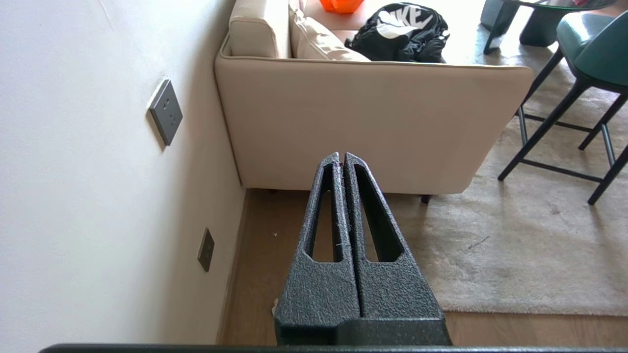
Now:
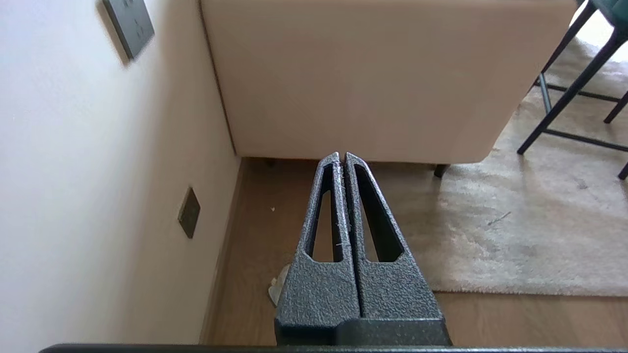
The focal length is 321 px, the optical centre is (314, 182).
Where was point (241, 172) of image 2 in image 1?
[246, 202]
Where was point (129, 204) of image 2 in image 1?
[166, 259]
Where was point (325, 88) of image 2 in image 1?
[321, 136]
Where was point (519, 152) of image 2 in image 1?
[499, 178]
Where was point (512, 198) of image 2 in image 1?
[491, 223]
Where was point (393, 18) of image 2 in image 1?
[378, 84]
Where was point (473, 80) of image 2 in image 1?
[450, 129]
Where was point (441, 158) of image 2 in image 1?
[427, 189]
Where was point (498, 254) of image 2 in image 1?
[476, 276]
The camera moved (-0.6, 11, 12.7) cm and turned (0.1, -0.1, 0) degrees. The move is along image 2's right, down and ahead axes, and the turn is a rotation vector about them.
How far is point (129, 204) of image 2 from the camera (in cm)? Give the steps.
In image 1: (166, 259)
Lens distortion: small
Corrected for the turn = (166, 259) rotated by (-0.1, 0.1, 0) degrees = (167, 260)
Disparity in y = 260 − 204 = 56 px
Pixels from centre = 260 − 182 = 78 px
Depth = (focal length × move down − pixels from centre × move ahead) ÷ disparity = (321 × 11 − 78 × 12.7) ÷ 56 = (3531 − 990.6) ÷ 56 = 2540.4 ÷ 56 = 45.4 cm
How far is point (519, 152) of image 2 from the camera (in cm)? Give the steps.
In image 1: (499, 178)
Lens distortion: small
Corrected for the turn = (499, 178) rotated by (-0.1, 0.1, 0) degrees = (500, 179)
Disparity in y = 179 − 152 = 27 px
Pixels from centre = 179 − 182 = -3 px
Depth = (focal length × move down − pixels from centre × move ahead) ÷ disparity = (321 × 11 − (-3) × 12.7) ÷ 27 = (3531 − (-38.1)) ÷ 27 = 3569.1 ÷ 27 = 132.2 cm
